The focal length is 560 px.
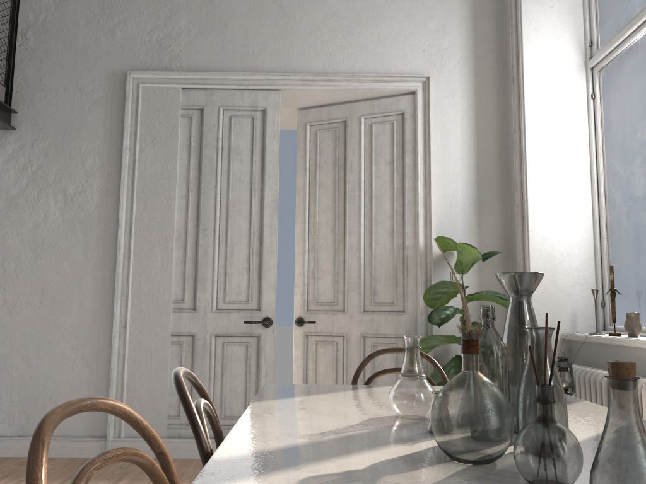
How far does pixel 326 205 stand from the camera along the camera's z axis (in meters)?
4.65

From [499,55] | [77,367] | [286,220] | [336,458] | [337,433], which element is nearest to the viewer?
[336,458]

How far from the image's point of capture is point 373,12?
4.51 m

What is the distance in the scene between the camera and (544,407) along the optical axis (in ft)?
3.01

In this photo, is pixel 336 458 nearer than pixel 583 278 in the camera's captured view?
Yes

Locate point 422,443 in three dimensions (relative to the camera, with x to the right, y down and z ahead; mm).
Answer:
(216, 427, 1211)

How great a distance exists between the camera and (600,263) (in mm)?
3882

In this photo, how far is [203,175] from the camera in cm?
436

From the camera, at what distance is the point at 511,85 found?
165 inches

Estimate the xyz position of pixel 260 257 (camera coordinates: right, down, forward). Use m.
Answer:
(-0.48, 0.08, 4.30)

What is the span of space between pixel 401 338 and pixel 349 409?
2.71 metres

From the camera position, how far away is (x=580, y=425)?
4.72 feet

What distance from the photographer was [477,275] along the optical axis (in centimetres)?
427

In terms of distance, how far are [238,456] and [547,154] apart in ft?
11.7

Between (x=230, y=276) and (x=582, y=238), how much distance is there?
2576 millimetres

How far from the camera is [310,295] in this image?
4.62m

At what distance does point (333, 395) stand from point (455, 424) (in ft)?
3.05

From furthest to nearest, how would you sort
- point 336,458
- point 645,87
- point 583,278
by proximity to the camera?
1. point 583,278
2. point 645,87
3. point 336,458

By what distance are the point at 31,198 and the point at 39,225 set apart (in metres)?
0.22

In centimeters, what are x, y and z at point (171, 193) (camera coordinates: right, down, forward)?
(-117, -41, 431)

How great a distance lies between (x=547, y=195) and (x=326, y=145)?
1.80m

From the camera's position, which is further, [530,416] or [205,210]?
[205,210]

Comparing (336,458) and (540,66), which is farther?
(540,66)
